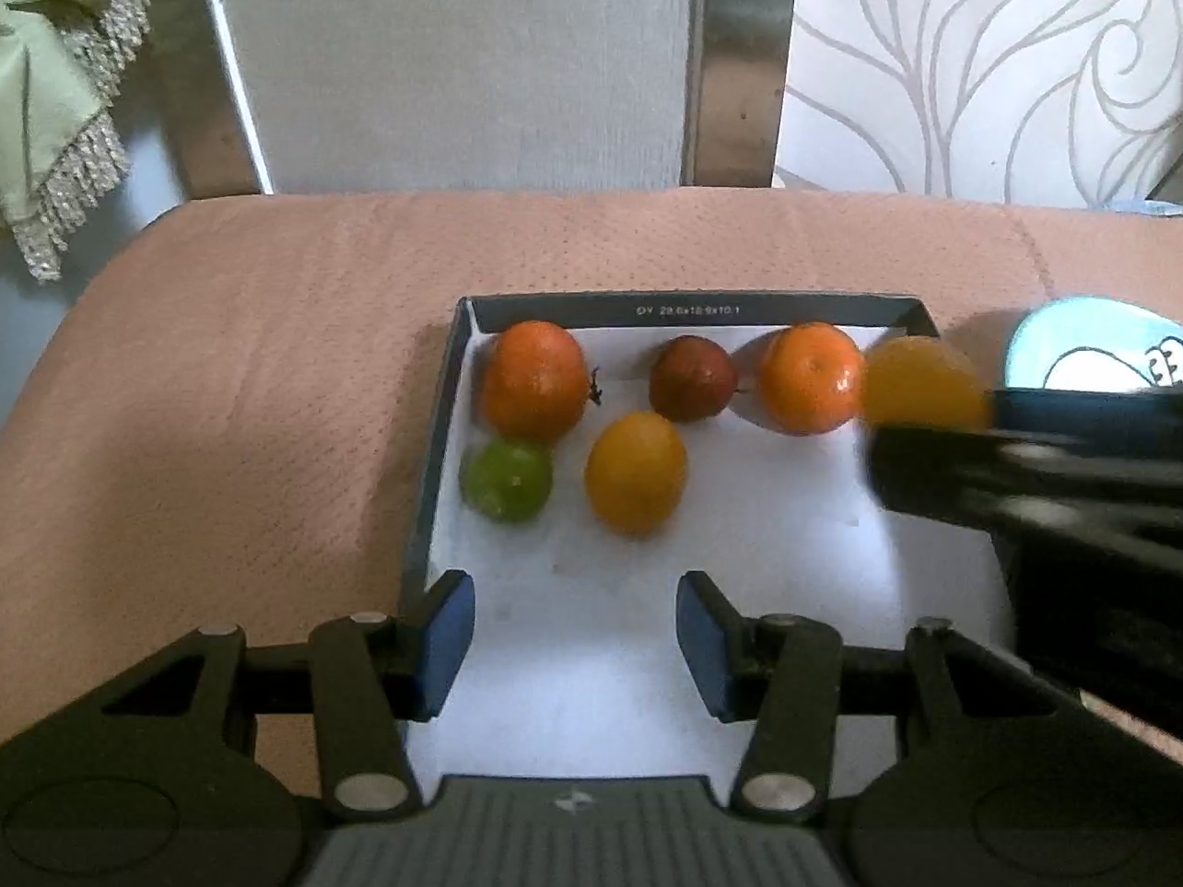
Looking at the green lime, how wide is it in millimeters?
29 millimetres
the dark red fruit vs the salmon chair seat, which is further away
The salmon chair seat
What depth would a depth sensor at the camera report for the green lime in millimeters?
214 millimetres
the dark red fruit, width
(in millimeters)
32 millimetres
